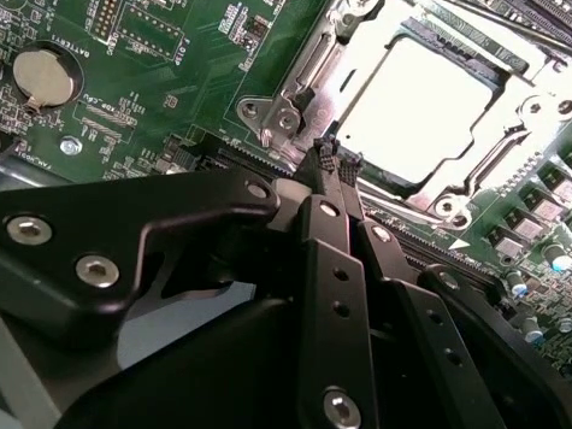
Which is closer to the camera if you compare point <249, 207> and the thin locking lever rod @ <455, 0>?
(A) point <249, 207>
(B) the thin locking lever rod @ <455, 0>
A
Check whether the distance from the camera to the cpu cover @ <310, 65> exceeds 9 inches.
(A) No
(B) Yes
A
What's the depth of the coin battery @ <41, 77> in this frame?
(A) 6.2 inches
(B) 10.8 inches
A
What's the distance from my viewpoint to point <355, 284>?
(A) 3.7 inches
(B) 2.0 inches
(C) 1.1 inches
A
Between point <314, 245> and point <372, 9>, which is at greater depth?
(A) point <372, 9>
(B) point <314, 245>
A
